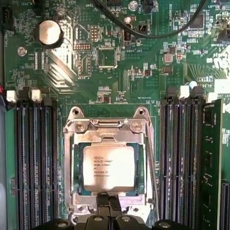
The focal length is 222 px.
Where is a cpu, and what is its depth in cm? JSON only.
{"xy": [109, 167], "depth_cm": 18.3}
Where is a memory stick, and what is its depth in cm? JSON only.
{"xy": [211, 169], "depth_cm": 16.5}
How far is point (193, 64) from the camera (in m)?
0.183
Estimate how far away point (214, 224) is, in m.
0.161
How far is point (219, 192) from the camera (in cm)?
15.6
